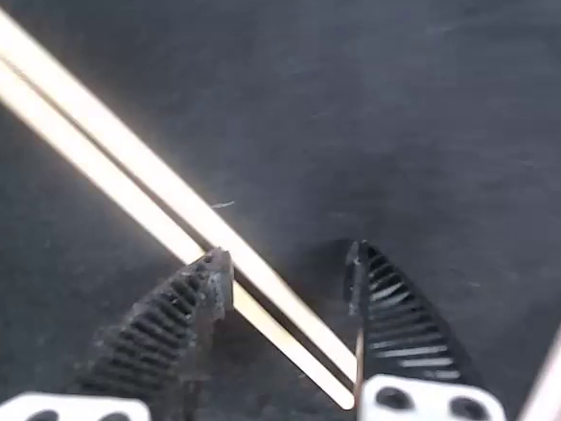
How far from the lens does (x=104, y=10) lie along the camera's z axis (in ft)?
0.33

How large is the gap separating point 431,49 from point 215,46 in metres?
0.06

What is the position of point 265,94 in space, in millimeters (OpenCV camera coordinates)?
(-4, -30, 113)

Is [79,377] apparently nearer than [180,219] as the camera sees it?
Yes

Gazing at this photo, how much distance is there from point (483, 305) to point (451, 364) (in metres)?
0.07

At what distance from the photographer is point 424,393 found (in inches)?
3.10

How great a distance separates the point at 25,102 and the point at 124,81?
0.080 feet

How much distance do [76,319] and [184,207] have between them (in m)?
0.06

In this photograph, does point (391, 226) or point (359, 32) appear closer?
point (359, 32)

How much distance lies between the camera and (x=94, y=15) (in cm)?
10.2

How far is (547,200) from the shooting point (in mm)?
134

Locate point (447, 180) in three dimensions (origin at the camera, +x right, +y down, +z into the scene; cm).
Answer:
(4.8, -0.9, 12.8)

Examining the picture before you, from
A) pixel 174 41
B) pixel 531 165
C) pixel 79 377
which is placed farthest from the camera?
pixel 531 165

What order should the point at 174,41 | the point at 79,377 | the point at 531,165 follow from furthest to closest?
the point at 531,165, the point at 174,41, the point at 79,377

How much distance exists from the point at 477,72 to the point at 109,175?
101 mm

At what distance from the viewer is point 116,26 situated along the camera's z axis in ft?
0.34

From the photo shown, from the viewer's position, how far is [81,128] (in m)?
0.11

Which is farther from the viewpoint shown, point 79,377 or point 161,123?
point 161,123

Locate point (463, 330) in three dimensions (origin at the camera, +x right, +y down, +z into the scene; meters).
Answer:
(0.063, 0.041, 0.154)

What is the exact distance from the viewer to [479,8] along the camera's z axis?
108mm

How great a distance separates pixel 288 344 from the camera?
151mm

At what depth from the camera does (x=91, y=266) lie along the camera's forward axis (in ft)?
0.43

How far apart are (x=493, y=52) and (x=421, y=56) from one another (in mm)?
19
